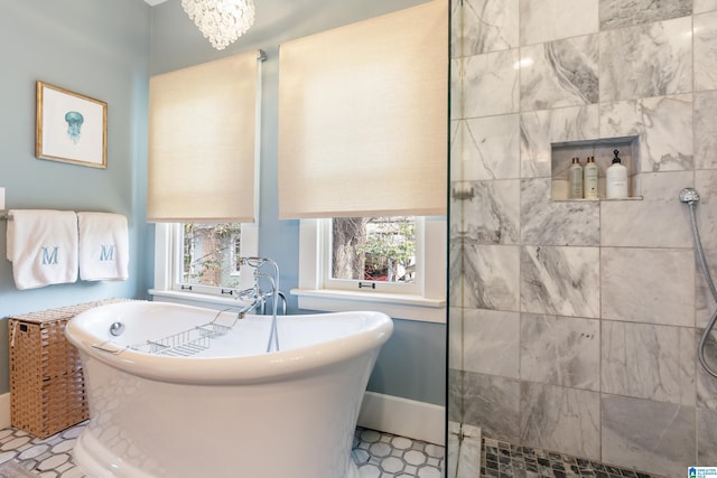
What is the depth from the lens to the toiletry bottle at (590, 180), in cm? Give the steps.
Edges: (591, 156), (591, 199)
Real size across the view: about 20.0 cm
Apparent size = 199 - 156 = 43 px
Focal length: about 320 px
Depth = focal length * real size / apparent size = 320 * 20.0 / 43 = 148.8 cm
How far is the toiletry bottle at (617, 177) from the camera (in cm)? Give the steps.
Edges: (617, 149), (617, 199)
Real size across the view: about 22.1 cm
Apparent size = 199 - 149 = 50 px
Depth = focal length * real size / apparent size = 320 * 22.1 / 50 = 141.4 cm
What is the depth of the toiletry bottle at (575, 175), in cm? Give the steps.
Edges: (575, 157), (575, 199)
Real size across the view: about 19.8 cm
Apparent size = 199 - 157 = 42 px
Depth = focal length * real size / apparent size = 320 * 19.8 / 42 = 150.9 cm
